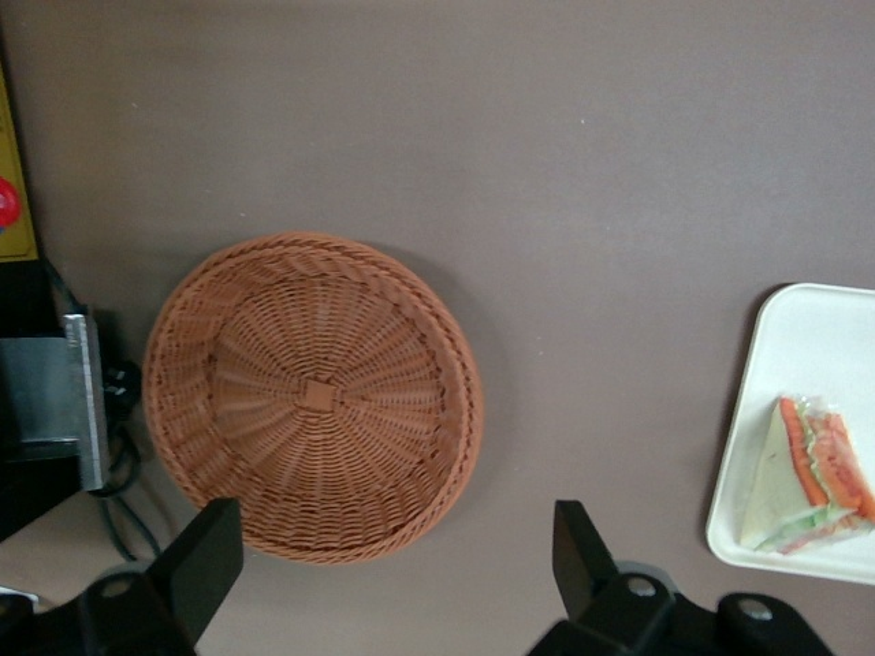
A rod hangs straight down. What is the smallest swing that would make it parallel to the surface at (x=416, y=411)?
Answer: About 82 deg.
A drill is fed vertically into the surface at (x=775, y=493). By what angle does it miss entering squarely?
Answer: About 86 deg.
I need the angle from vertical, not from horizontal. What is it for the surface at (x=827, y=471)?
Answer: About 23 deg.
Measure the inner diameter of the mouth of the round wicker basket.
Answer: About 272 millimetres.
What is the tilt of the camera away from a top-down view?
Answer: About 13 deg.
